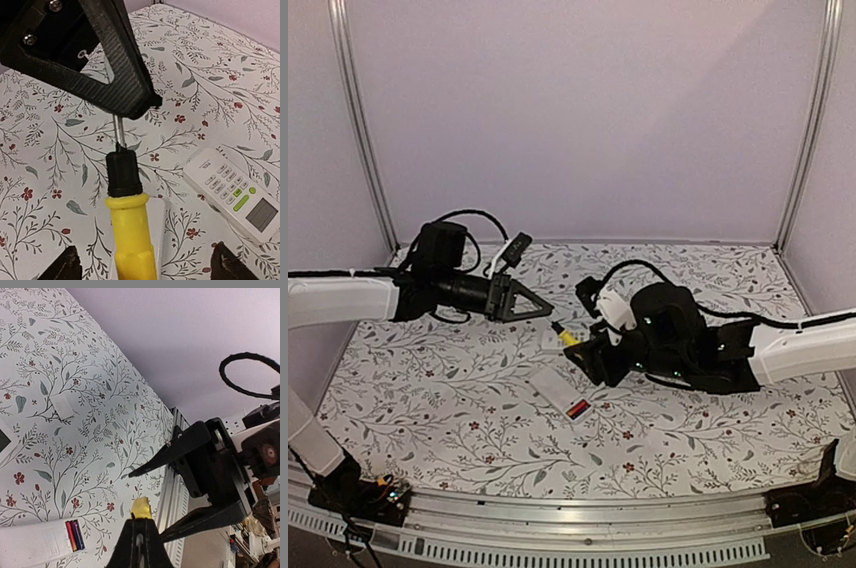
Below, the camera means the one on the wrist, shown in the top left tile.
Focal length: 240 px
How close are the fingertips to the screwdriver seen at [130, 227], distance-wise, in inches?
approximately 0.7 in
